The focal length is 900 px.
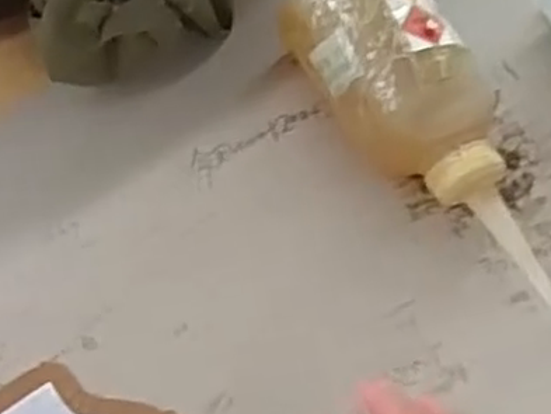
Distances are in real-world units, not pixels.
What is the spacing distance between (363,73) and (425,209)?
69 millimetres

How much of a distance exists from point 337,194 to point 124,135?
0.102 meters

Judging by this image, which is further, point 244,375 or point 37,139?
point 37,139

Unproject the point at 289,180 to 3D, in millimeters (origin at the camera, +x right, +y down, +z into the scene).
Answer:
(6, -12, 419)

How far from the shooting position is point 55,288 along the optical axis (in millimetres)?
382

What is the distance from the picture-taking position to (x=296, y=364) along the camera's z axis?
0.378m

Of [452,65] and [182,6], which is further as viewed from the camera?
[182,6]

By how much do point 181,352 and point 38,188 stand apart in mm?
102

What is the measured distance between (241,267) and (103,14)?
0.127 metres

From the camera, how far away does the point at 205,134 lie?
424mm

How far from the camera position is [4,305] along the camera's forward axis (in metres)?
0.375

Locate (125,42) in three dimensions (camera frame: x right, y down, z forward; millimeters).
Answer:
(-70, -76, 411)

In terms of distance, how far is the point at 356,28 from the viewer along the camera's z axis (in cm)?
39.1

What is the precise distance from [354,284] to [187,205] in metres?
0.081

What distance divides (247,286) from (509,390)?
111 millimetres

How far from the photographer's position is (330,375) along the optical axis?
377 millimetres

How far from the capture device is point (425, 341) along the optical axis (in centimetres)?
38.7

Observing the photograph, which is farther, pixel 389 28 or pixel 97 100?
pixel 97 100

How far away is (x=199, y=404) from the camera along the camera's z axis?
36.5 cm

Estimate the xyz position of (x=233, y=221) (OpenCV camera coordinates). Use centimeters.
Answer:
(-1.9, 0.6, 40.6)

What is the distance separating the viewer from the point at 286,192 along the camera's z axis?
0.416 meters
